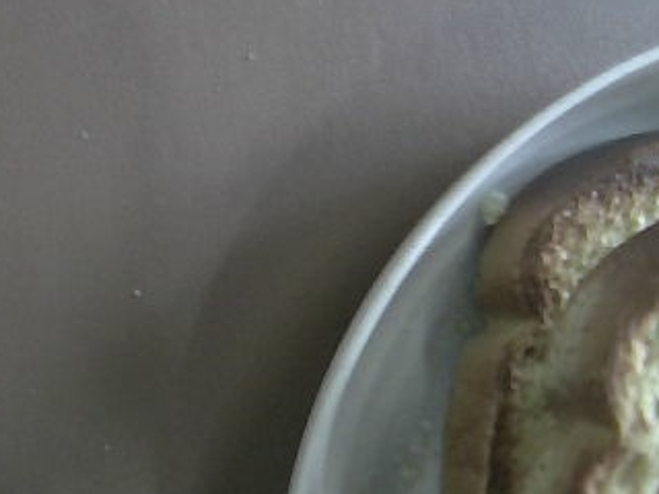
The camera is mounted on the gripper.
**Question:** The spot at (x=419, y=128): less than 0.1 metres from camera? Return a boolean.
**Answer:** false

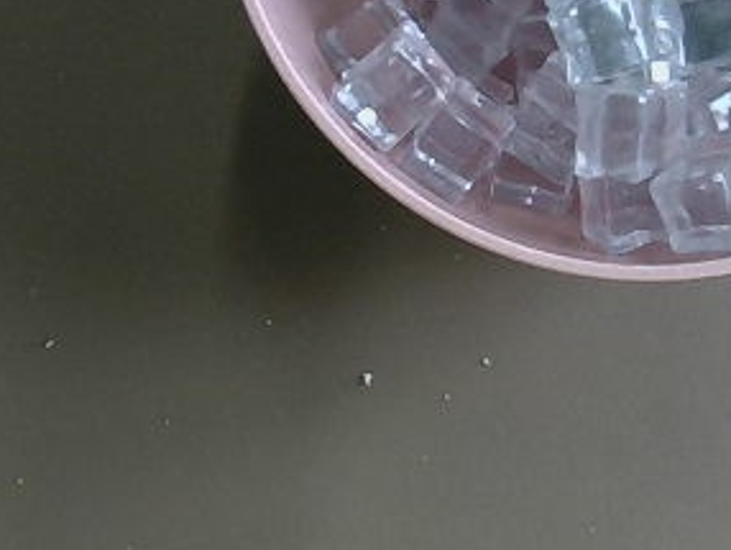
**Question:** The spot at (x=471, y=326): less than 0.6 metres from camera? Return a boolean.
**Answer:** true

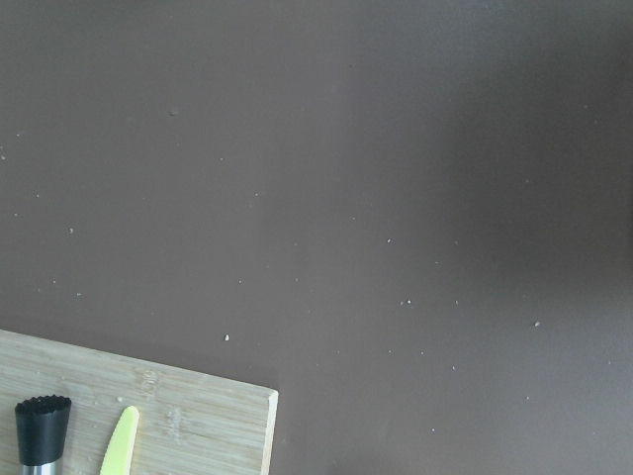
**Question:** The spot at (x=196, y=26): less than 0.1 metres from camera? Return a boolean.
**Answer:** false

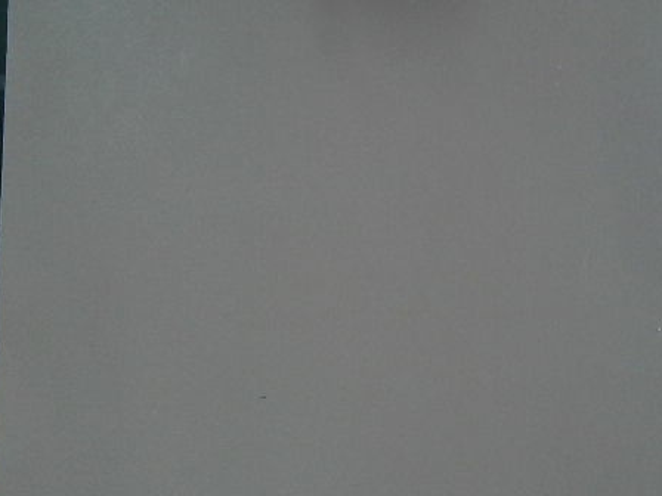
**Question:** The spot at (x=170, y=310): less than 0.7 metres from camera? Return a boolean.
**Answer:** true

